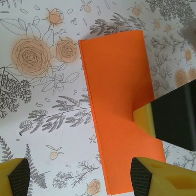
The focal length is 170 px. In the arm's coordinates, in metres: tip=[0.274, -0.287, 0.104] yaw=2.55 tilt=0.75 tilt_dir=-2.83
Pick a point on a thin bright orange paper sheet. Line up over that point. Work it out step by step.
Thin bright orange paper sheet: at (119, 92)
Where the gripper would land: (34, 145)
Gap right in the image ≈ 0.098 m
Gap up in the image ≈ 0.057 m
Image right, in the arm's axes = (cos(yaw), sin(yaw)) = (cos(2.55), sin(2.55)) = (-0.830, 0.558)
Image up, in the arm's axes = (-sin(yaw), cos(yaw)) = (-0.558, -0.830)
Move = gap right · image right + gap up · image up = 0.098 · (-0.830, 0.558) + 0.057 · (-0.558, -0.830) = (-0.113, 0.007) m
New position = tip + move = (0.274, -0.287) + (-0.113, 0.007) = (0.161, -0.280) m
Length of the move = √((-0.113)² + 0.007²) = 0.113 m
Lined up before the move (within 0.02 m)? 0.113 ≥ 0.02, so no
